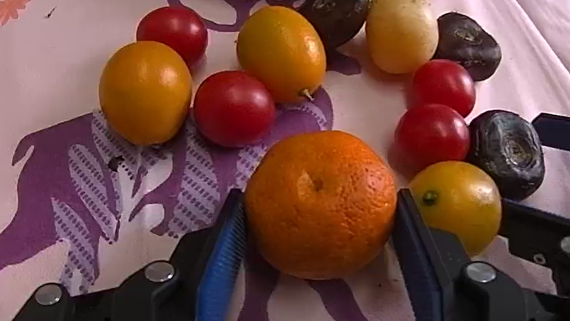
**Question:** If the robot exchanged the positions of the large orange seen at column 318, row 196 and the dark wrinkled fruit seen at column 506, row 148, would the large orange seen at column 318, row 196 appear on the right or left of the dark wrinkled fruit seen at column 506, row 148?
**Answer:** right

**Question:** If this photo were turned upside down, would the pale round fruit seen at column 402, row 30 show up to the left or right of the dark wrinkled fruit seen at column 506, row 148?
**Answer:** right

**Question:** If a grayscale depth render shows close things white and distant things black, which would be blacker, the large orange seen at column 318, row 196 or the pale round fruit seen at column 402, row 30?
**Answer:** the pale round fruit

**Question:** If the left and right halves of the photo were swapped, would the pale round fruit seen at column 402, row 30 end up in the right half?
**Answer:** no

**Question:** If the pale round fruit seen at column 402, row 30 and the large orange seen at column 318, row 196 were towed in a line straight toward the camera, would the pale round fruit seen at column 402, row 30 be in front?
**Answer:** no

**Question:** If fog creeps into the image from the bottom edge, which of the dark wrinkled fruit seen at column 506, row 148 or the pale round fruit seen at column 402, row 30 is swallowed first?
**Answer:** the dark wrinkled fruit

